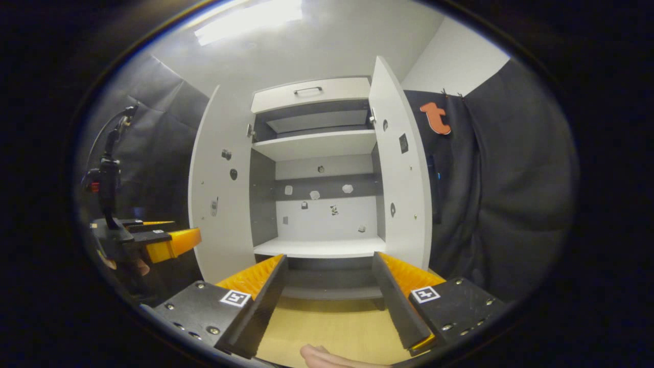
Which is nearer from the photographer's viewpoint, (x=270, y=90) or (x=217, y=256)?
(x=217, y=256)

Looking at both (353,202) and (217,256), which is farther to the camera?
(353,202)

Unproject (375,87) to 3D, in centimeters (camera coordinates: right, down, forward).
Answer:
(15.9, -38.6, 43.9)

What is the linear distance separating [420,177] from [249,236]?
601 mm

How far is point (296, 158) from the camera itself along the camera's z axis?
0.880 m

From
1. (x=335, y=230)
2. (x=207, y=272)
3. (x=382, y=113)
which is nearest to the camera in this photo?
(x=207, y=272)

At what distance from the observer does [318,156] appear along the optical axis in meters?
0.872

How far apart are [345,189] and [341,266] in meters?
0.472

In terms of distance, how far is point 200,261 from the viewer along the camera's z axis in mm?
284

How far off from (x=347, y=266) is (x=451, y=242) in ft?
2.302

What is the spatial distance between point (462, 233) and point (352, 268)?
0.757 metres

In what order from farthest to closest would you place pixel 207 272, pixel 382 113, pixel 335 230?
pixel 335 230 > pixel 382 113 > pixel 207 272

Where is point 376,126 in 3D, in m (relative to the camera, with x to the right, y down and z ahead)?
(0.178, -0.257, 0.547)

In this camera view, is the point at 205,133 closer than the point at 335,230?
Yes

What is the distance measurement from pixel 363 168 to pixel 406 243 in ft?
2.032

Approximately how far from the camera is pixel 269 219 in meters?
0.790

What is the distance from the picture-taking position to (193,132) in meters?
0.786

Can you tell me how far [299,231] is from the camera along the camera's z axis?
34.20 inches

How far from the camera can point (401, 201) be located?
356 millimetres

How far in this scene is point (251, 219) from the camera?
0.627m

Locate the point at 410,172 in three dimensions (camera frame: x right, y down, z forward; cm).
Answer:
(16.2, -3.5, 29.4)

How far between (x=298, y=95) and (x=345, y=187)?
1.911 ft

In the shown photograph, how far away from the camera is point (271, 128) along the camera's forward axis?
80.7cm
